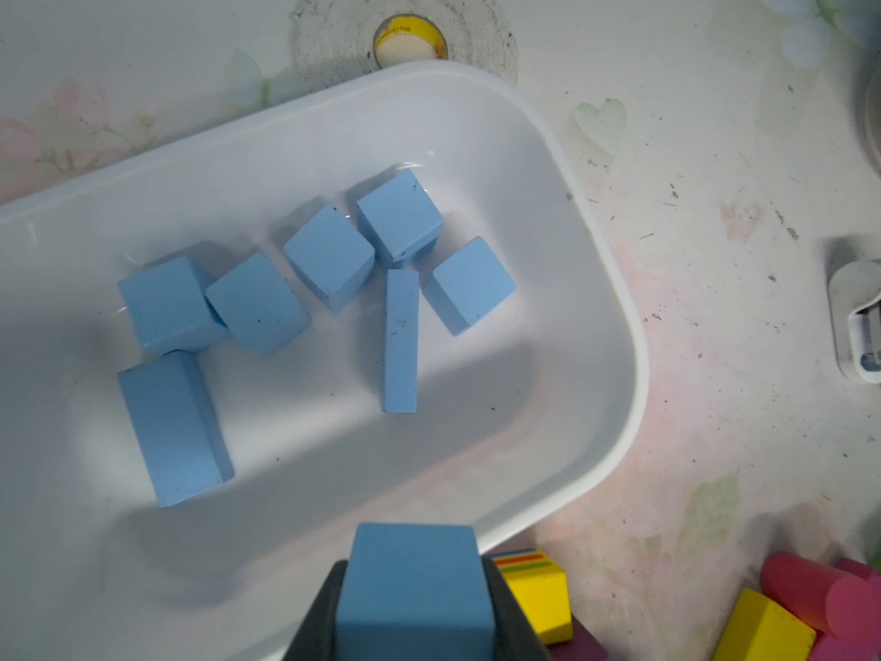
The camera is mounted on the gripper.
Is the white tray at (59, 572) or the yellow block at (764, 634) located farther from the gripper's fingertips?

yellow block

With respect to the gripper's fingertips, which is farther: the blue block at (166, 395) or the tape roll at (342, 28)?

tape roll

